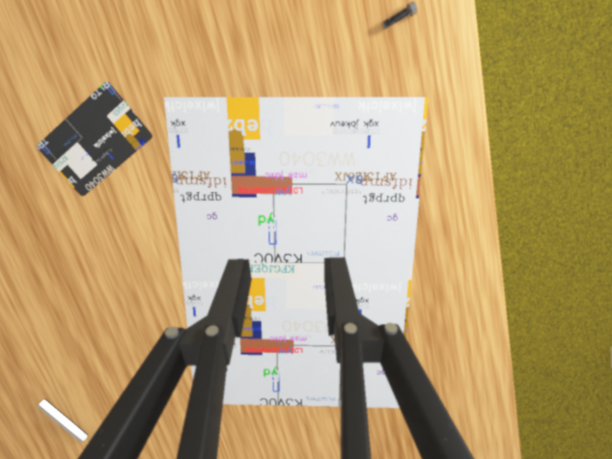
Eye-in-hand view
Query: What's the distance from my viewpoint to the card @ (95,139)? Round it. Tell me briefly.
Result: Approximately 11 inches.
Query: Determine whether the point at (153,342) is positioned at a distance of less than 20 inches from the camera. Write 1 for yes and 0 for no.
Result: 1
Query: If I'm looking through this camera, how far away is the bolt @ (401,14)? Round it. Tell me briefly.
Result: 10 inches, roughly.
